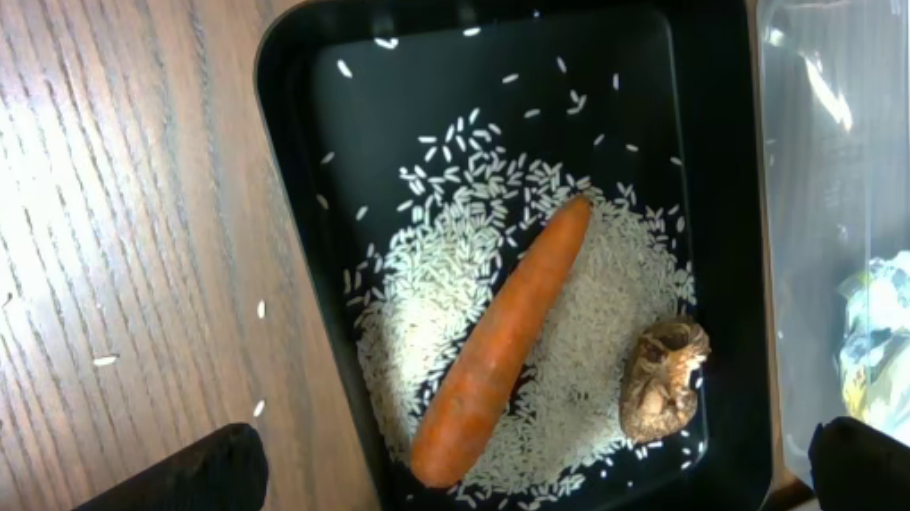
Hand cam up/down from the gripper's centerline for the black tray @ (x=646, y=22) = up
approach-axis distance from the gripper tips to the black tray (centimetres) = 20.5
the carrot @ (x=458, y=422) left/right from fingers (centimetres) = left 3.2
side offset from the jaws to the black tray (centimetres) = right 4.7
